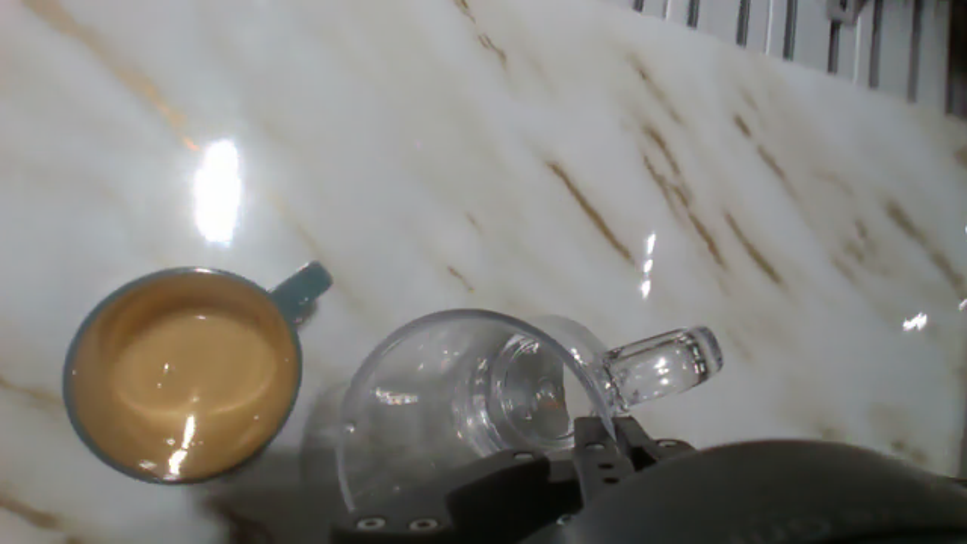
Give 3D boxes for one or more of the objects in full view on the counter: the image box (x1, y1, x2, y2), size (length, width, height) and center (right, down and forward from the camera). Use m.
teal mug: [63, 261, 331, 484], [0.094, 0.083, 0.102], [-0.129, 0.038, 0.313] m

